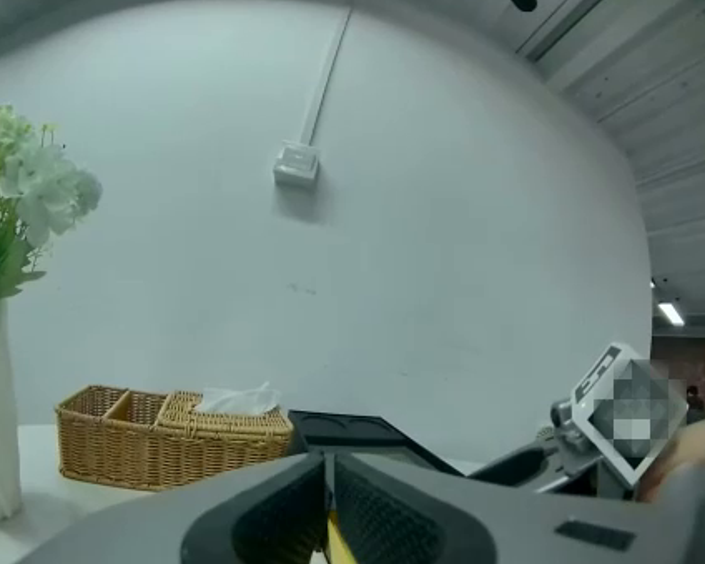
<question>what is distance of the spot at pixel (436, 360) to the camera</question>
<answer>I'd say 56 cm.</answer>
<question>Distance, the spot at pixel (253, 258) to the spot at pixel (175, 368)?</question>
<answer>That's roughly 29 cm.</answer>
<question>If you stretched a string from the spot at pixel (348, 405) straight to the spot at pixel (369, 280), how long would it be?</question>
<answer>About 28 cm, straight-line.</answer>
